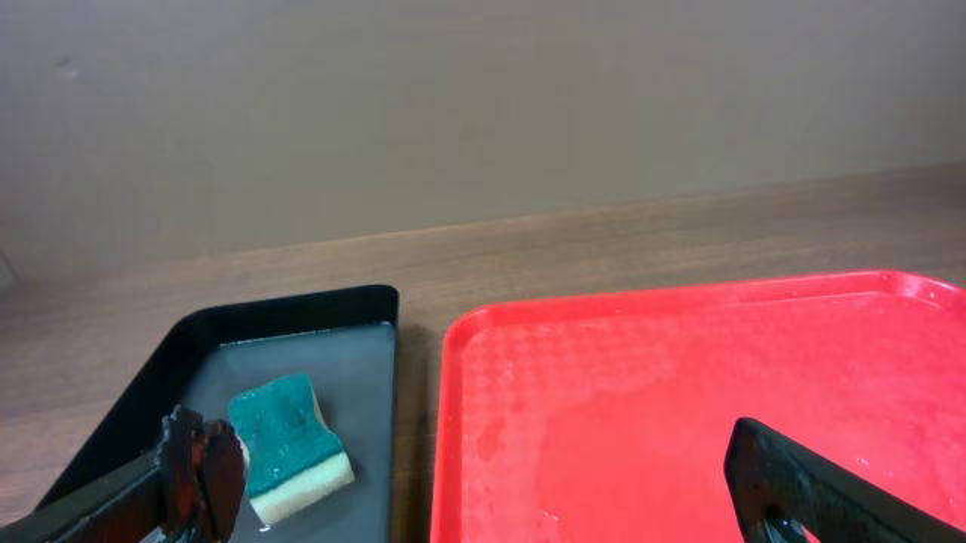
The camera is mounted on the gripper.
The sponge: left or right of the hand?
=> left
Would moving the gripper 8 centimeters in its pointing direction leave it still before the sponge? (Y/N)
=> Y
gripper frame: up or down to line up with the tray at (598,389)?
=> down
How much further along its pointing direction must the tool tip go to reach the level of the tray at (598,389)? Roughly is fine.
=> 20 centimeters
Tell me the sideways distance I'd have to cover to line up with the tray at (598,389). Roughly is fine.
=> 8 centimeters right
